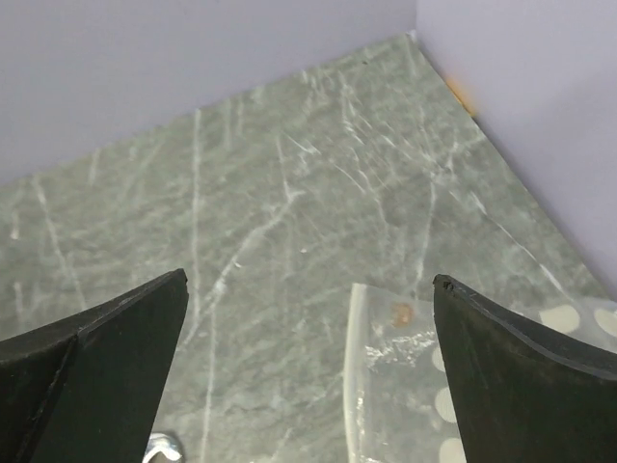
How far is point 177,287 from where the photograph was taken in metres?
0.144

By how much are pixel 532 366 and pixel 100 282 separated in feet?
1.678

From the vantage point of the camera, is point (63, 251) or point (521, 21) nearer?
point (521, 21)

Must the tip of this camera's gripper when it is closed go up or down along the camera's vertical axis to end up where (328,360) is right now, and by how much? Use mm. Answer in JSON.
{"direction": "down", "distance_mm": 111}

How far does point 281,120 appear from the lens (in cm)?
57.1

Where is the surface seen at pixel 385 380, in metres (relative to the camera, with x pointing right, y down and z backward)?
(0.075, 0.145, -0.405)

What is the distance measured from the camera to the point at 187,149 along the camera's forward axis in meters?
0.572

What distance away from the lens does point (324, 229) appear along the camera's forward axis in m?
0.488

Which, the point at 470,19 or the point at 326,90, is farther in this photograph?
the point at 326,90

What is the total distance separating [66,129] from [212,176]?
0.672 feet

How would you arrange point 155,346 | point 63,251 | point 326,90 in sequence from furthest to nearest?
point 326,90 → point 63,251 → point 155,346

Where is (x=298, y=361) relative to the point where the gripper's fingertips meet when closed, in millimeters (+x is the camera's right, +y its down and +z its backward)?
(-10, 113, -276)

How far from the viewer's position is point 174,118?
601 millimetres

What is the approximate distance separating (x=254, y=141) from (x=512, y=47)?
32.3 cm

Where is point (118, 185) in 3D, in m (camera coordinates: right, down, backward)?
(-0.252, -0.061, -0.561)

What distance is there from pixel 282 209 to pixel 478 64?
11.55 inches

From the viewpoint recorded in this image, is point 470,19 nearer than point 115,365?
No

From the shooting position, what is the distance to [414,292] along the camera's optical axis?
43.9 centimetres

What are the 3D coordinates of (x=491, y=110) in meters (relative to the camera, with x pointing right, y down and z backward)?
(0.225, -0.149, -0.504)

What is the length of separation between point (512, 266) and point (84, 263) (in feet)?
1.624

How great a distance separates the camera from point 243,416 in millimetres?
409

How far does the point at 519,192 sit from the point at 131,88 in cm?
49.5

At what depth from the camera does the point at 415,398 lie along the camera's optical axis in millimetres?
393

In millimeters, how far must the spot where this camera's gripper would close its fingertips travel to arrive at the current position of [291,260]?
328

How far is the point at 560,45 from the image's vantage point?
35.8cm

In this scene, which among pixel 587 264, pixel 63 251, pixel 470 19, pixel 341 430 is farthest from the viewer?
pixel 63 251

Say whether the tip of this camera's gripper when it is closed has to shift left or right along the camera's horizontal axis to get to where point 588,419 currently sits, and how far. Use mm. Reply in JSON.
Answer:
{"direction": "right", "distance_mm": 42}
